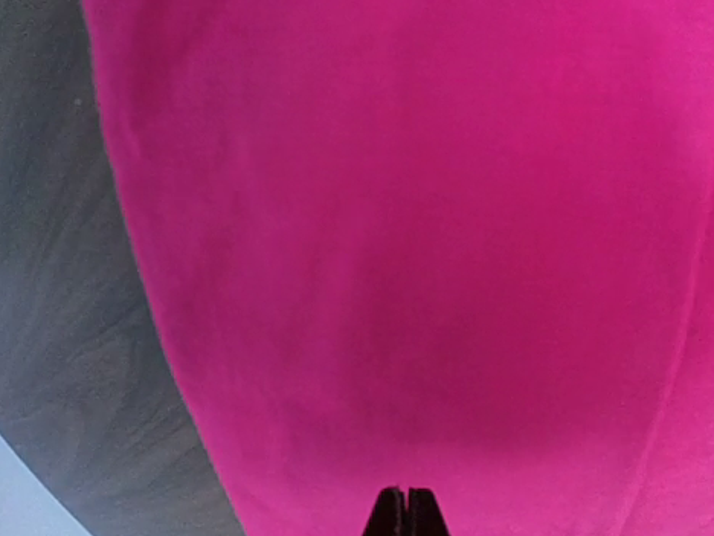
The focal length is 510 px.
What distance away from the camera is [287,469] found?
0.143 metres

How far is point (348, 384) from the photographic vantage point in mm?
115

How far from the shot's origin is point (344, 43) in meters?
0.078

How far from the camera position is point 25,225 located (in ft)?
0.487

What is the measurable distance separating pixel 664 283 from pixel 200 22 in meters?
0.096

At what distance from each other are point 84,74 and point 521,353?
0.382 feet

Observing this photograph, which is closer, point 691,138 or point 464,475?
point 691,138

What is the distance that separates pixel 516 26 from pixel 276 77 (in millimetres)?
42

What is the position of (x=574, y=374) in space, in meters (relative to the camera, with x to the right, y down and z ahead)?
(0.040, 0.020, 0.089)

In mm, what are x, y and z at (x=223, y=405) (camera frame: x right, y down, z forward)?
(-39, 39, 141)

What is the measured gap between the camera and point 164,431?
0.550ft

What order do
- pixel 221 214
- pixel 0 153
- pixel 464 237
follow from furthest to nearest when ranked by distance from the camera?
pixel 0 153 → pixel 221 214 → pixel 464 237

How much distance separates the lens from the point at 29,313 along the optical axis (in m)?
0.176

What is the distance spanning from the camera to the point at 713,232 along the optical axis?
0.220 feet

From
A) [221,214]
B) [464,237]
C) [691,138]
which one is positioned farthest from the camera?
[221,214]

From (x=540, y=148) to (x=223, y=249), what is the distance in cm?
7.1

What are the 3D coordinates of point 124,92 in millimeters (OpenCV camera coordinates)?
(-53, -38, 103)

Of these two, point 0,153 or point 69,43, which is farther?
point 0,153

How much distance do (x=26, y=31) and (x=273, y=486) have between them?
0.151m

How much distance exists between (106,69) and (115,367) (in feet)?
0.330

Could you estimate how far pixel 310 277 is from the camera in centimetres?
10.4

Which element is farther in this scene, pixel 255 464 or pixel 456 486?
pixel 255 464

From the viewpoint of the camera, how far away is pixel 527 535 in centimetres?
11.7
